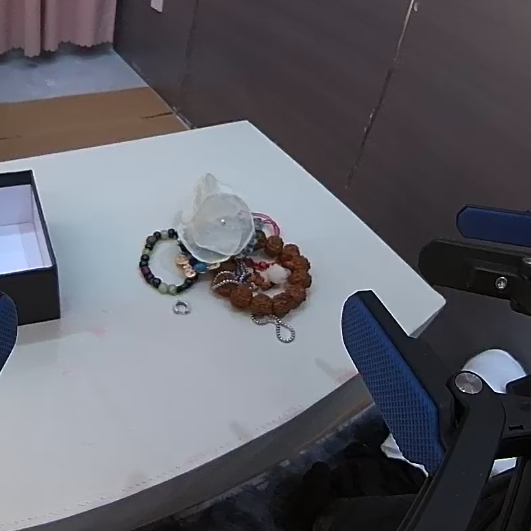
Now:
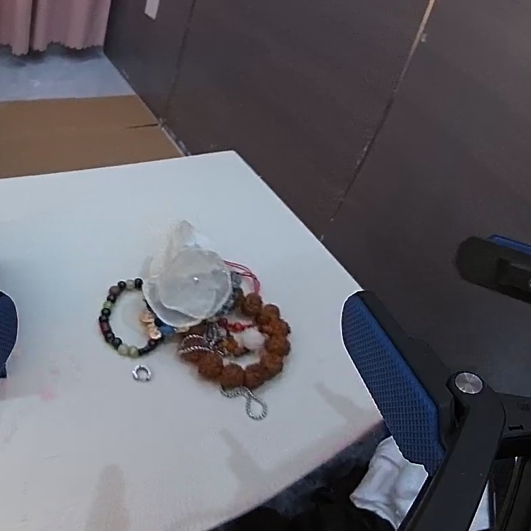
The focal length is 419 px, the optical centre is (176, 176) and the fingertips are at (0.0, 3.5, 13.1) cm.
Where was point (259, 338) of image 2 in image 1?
[283, 273]
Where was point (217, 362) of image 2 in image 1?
[247, 293]
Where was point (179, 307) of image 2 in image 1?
[210, 246]
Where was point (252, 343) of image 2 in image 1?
[277, 277]
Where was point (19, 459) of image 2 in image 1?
[75, 389]
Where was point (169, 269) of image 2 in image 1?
[199, 214]
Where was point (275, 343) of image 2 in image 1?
[298, 276]
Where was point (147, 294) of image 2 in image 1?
[182, 238]
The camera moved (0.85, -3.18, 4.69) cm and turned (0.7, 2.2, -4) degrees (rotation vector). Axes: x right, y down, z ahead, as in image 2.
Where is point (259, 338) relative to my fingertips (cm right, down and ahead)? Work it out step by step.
Match in image 1: (283, 273)
Lens distortion: too large to triangulate
Depth by eye ≈ 30.3 cm
Right of the camera ≈ 6.4 cm
Down from the camera ≈ 12.6 cm
From the fingertips = (right, down, depth) − fingertips = (6.4, 12.6, 30.3) − (0.0, 3.5, 13.1) = (6.4, 9.1, 17.2) cm
Between the fingers? no
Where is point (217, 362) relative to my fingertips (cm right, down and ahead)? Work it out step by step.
Match in image 1: (247, 293)
Lens distortion: too large to triangulate
Depth by eye ≈ 27.6 cm
Right of the camera ≈ 2.9 cm
Down from the camera ≈ 13.3 cm
From the fingertips = (right, down, depth) − fingertips = (2.9, 13.3, 27.6) − (0.0, 3.5, 13.1) = (2.9, 9.8, 14.5) cm
Between the fingers? no
